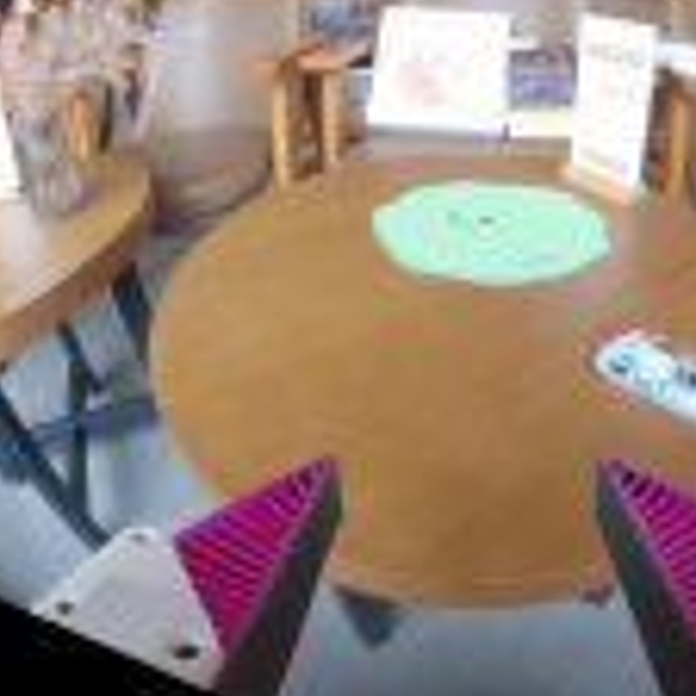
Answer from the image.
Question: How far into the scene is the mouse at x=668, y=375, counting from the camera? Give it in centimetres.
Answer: 34.3 cm

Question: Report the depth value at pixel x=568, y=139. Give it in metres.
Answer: 1.008 m

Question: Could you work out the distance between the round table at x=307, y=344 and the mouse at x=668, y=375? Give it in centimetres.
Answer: 28.0 cm

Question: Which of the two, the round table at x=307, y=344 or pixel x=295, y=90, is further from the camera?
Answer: Pixel x=295, y=90

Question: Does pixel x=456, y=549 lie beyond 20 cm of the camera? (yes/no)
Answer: Yes

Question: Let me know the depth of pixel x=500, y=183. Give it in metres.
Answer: 0.638 m

